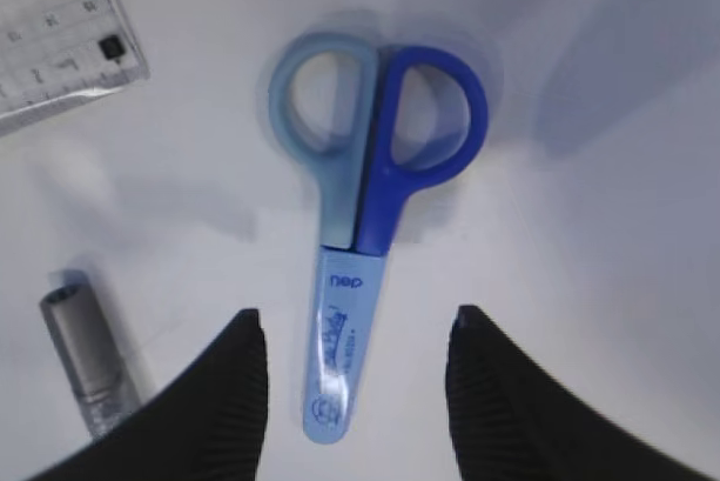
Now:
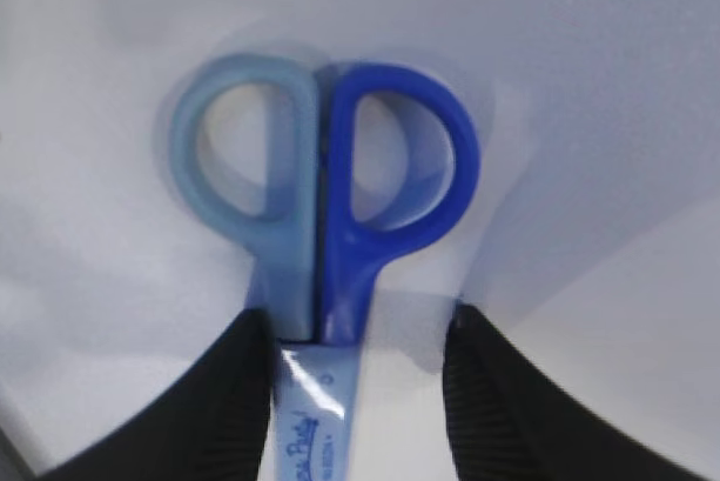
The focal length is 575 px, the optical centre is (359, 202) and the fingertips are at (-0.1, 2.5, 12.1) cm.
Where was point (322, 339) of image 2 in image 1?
[358, 248]
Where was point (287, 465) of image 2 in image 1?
[319, 349]
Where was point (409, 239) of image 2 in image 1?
[430, 177]
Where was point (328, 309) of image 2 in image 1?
[365, 226]
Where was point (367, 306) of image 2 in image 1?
[395, 226]
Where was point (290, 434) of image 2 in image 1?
[325, 324]
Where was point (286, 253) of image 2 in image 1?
[340, 180]
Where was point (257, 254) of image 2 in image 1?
[319, 182]
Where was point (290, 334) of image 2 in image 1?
[335, 243]
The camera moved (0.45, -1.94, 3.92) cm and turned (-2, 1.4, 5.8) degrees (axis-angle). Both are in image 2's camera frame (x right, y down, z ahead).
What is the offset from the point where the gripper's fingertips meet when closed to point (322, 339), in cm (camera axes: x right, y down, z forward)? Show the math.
Match in image 1: (358, 248)
Lens distortion: small
Without the rotation = (358, 248) rotated by (2, -1.4, -5.8) degrees = (348, 228)
Parallax in y = 228 - 339 = -111 px
Pixels from centre = 228 - 202 = 26 px
Depth = (focal length * move down - pixels from centre * move ahead) / parallax = (575 * (-1.94) - 26 * 3.92) / (-111) = (-1115.5 - 101.92) / (-111) = -1217.42 / (-111) = 11.0 cm
Right of the camera = (x - centre x) * depth / focal length = (322 - 359) * 11.0 / 575 = -0.7 cm
Down from the camera = (y - centre y) * depth / focal length = (339 - 202) * 11.0 / 575 = 2.6 cm
From the fingertips = (right, down, depth) - fingertips = (-0.7, 2.6, 11.0) - (-0.1, 2.5, 12.1) = (-0.6, 0.1, -1.1) cm
Between the fingers? yes
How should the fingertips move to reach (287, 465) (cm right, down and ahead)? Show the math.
Match in image 1: (319, 349)
Lens distortion: small
Without the rotation = (319, 349) rotated by (2, -1.4, -5.8) degrees = (319, 332)
Parallax in y = 332 - 465 = -133 px
Pixels from centre = 332 - 202 = 130 px
Depth = (focal length * move down - pixels from centre * move ahead) / parallax = (575 * (-1.94) - 130 * 3.92) / (-133) = (-1115.5 - 509.6) / (-133) = -1625.1 / (-133) = 12.2 cm
Right of the camera = (x - centre x) * depth / focal length = (287 - 359) * 12.2 / 575 = -1.5 cm
Down from the camera = (y - centre y) * depth / focal length = (465 - 202) * 12.2 / 575 = 5.6 cm
From the fingertips = (right, down, depth) - fingertips = (-1.5, 5.6, 12.2) - (-0.1, 2.5, 12.1) = (-1.4, 3.1, 0.1) cm
Between the fingers? no
